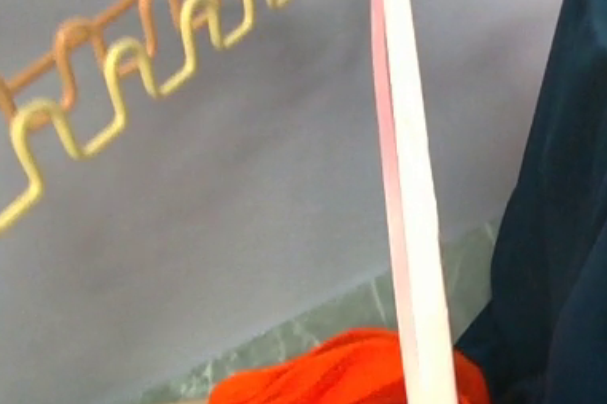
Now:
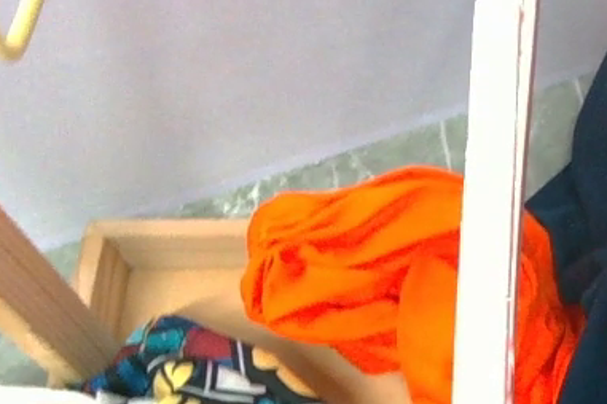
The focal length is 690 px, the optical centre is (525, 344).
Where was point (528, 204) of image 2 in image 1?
[459, 344]
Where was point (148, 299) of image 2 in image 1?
out of view
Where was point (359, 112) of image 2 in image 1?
[296, 284]
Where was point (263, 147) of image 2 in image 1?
[212, 328]
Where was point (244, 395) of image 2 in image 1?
out of view
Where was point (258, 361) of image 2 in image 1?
out of view
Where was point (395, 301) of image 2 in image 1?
out of view
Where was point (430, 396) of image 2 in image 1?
out of view
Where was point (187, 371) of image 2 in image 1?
out of view
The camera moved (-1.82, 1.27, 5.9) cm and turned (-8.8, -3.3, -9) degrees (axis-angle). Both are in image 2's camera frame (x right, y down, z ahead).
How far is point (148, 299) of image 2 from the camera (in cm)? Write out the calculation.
In image 1: out of view, so can't triangulate
Estimated depth ≈ 52.9 cm
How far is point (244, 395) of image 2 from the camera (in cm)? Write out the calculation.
In image 1: out of view, so can't triangulate
Estimated depth ≈ 42.2 cm
